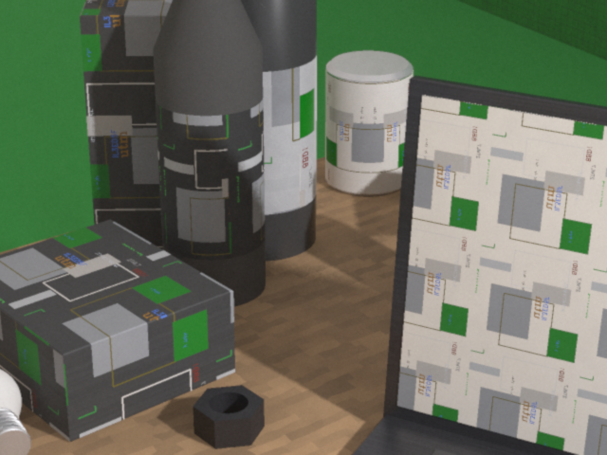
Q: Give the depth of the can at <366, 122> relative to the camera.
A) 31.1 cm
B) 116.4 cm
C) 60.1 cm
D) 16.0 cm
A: B)
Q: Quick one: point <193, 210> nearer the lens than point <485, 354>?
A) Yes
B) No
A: B)
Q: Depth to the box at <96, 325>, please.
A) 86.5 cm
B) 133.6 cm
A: A)
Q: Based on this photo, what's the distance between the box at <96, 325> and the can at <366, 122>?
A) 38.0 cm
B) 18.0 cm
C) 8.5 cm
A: A)
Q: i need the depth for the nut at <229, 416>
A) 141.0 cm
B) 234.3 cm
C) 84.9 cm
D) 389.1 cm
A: C)
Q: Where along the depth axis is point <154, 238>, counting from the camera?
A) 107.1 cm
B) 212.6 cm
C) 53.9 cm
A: A)
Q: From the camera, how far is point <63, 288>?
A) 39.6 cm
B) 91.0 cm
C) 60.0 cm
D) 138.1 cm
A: B)
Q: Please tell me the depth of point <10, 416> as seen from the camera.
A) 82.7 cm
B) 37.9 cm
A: A)
